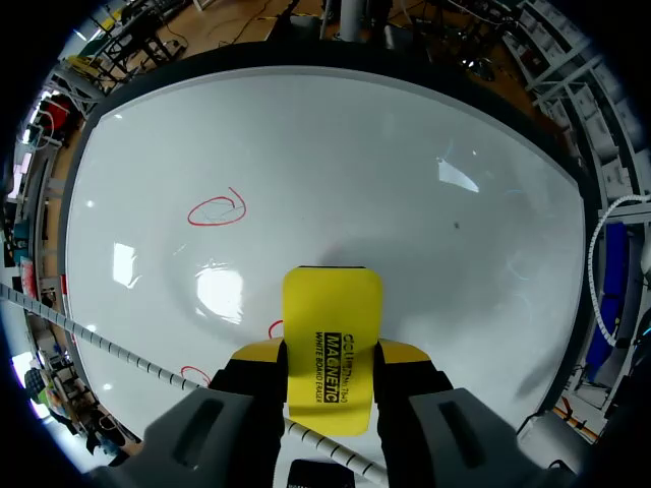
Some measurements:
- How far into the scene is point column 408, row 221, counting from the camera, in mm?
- 153 millimeters.
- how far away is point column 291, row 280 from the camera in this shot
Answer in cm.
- 9.8 centimeters.
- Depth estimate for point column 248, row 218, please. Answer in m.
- 0.151 meters.
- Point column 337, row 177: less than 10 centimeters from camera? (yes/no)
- No.
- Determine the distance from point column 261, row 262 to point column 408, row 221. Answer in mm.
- 113 millimeters.
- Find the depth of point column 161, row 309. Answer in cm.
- 14.9 centimeters.
